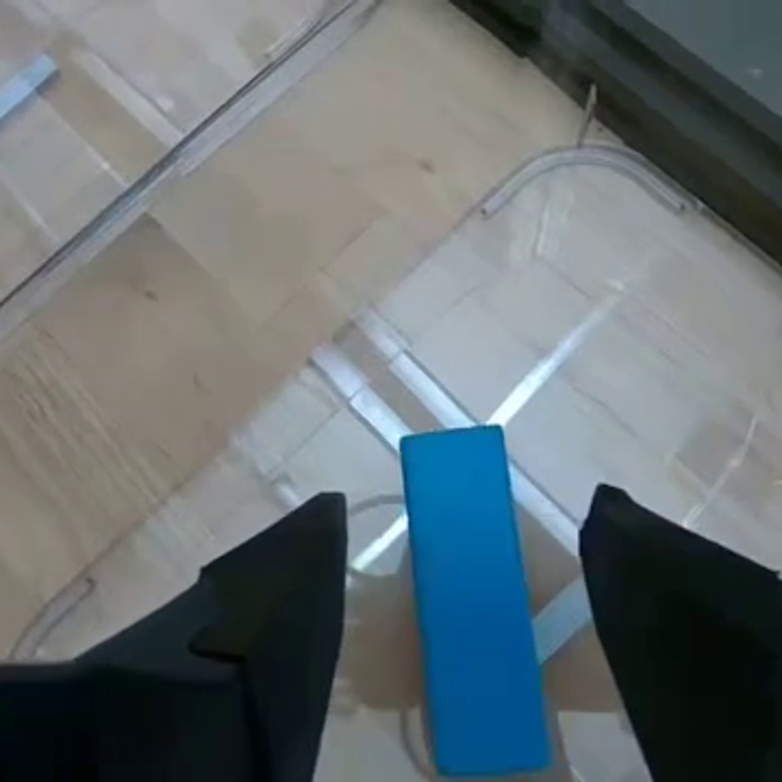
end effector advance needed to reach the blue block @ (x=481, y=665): 2 cm
